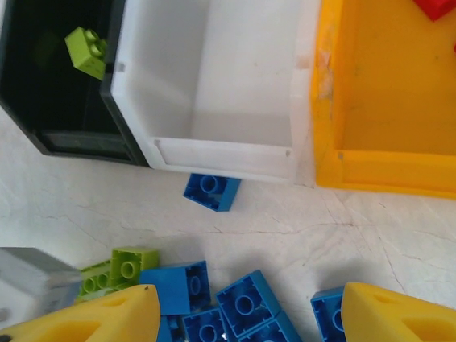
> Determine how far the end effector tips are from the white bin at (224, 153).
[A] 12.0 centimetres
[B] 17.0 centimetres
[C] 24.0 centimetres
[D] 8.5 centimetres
[A]
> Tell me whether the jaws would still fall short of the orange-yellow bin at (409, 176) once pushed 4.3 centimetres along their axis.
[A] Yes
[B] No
[A]
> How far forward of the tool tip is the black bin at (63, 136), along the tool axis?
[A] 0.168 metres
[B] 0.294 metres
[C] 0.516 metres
[A]
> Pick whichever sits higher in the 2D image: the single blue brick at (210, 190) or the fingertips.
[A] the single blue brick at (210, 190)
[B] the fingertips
[A]
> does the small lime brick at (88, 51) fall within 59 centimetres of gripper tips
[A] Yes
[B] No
[A]
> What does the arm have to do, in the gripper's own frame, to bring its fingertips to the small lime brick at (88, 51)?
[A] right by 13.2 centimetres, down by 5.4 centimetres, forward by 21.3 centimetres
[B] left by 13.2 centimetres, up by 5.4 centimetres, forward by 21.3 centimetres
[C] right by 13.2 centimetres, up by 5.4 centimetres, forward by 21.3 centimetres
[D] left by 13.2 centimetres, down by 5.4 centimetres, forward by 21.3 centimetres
[B]
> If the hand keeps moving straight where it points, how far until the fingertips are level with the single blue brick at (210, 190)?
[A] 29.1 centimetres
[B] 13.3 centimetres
[B]
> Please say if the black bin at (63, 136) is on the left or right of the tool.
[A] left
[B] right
[A]
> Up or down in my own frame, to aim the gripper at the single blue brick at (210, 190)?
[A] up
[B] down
[B]
